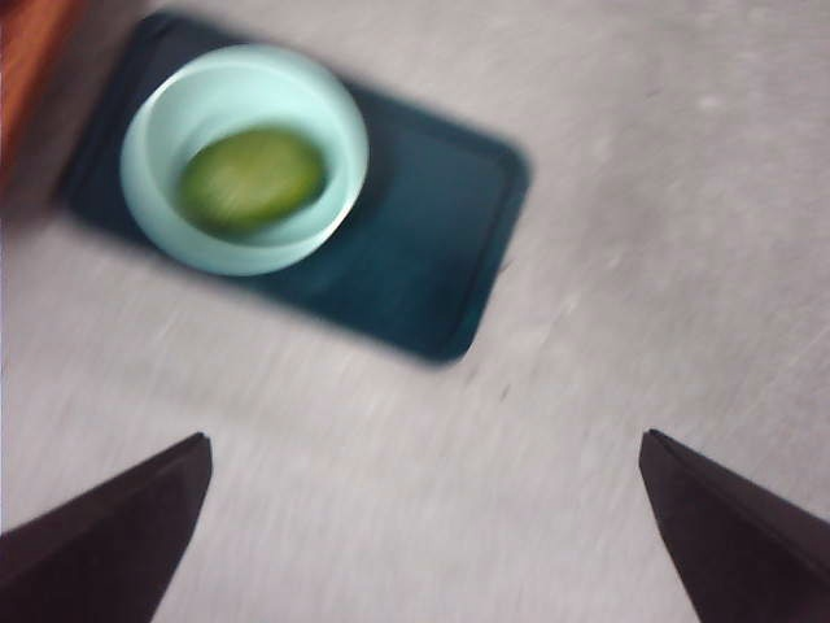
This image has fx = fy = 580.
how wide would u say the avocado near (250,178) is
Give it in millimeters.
53 mm
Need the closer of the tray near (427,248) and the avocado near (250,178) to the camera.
the avocado
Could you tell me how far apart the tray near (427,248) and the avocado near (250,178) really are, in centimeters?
11.7 cm
